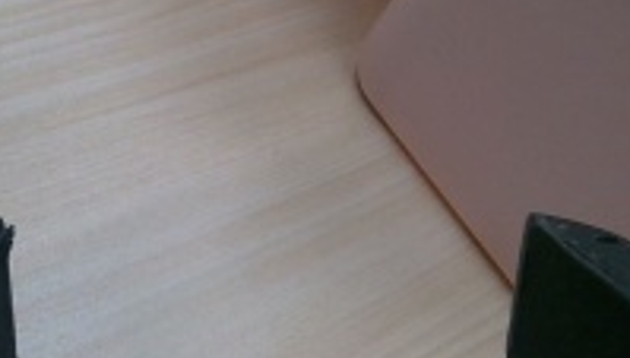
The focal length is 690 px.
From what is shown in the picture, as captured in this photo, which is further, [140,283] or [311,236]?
[311,236]

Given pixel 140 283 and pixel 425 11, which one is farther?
pixel 425 11

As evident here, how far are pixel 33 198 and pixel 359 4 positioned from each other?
159mm

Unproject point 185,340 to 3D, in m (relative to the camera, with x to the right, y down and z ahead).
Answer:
(-0.035, 0.043, 0.178)

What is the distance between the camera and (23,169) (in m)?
0.181

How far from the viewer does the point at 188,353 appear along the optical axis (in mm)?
177

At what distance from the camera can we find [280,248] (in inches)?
8.17

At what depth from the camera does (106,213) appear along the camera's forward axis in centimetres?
18.6

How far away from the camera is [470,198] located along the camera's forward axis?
0.239 meters

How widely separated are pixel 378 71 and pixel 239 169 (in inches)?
2.57

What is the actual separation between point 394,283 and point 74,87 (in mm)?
116

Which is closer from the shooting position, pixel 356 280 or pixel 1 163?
pixel 1 163

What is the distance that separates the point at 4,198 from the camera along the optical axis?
0.174 m

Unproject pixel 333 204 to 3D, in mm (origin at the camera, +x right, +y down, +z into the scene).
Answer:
(5, 8, 226)

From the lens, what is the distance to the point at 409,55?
0.774 ft

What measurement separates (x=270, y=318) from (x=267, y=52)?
0.100 metres

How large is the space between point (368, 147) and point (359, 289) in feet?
0.182

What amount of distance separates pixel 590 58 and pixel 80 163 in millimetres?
141

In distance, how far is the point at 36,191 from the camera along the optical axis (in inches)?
7.06

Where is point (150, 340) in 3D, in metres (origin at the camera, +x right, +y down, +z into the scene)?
(-0.043, 0.042, 0.173)

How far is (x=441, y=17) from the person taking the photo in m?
0.224
